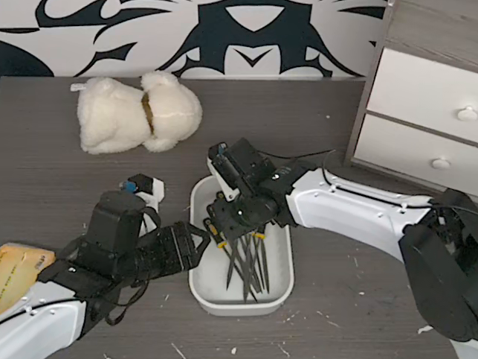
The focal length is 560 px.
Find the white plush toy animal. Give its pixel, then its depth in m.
(114, 116), 1.010 m
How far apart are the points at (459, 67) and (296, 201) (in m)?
0.339
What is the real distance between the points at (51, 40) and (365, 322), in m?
0.819
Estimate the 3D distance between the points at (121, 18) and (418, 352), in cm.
81.6
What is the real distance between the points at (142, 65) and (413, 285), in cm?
82.0
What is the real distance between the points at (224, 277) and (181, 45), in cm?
51.8
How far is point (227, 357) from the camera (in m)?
0.860
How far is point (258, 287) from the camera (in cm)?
92.9
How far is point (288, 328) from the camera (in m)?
0.892
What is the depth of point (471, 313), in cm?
54.1
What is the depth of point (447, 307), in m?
0.545
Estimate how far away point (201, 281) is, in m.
0.933
